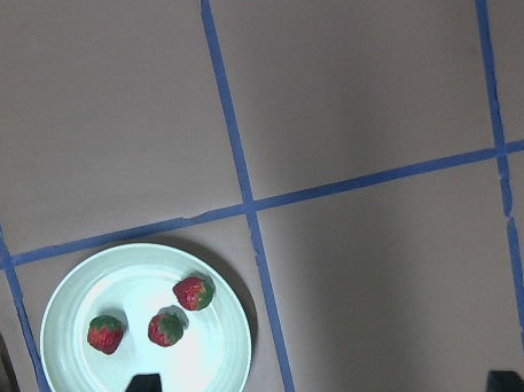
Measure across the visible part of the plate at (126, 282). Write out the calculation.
Real span ≈ 19.9 cm
Edge pixels: (41, 324), (250, 361)
Span in pixels = sqrt((250 - 41)^2 + (361 - 324)^2) = 212 px
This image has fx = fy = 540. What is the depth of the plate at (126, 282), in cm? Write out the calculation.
Distance = focal length * real span / span in pixels = 540 * 19.9 / 212 = 50.7 cm
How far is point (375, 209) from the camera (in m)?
0.51
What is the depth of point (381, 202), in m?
0.50
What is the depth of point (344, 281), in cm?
51.6
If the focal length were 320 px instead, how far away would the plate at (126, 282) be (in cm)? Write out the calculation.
Distance = focal length * real span / span in pixels = 320 * 19.9 / 212 = 30.0 cm
